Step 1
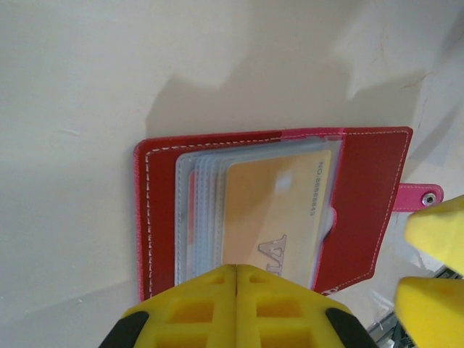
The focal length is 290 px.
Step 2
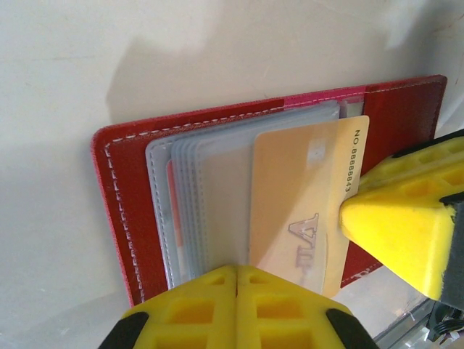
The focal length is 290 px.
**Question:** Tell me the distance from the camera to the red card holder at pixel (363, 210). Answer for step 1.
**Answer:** Close to 164 millimeters.

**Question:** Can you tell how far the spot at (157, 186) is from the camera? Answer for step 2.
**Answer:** I'd say 74 millimeters.

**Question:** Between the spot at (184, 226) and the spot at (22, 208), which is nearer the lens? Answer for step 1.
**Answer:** The spot at (22, 208) is the nearer one.

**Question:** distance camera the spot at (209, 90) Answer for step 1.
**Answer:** Approximately 93 millimeters.

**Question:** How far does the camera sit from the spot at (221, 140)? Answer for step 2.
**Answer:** That's 74 millimeters.

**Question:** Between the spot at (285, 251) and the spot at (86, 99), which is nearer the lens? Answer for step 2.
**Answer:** Looks like the spot at (86, 99).

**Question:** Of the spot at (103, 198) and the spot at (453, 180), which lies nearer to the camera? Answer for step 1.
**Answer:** Going with the spot at (103, 198).

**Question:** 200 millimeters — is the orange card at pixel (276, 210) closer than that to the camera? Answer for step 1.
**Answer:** yes

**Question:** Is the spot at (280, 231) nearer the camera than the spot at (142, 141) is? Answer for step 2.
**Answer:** no

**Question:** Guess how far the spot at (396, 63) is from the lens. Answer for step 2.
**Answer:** Somewhere near 119 millimeters.

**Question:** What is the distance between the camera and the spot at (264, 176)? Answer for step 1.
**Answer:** 101 millimeters, roughly.

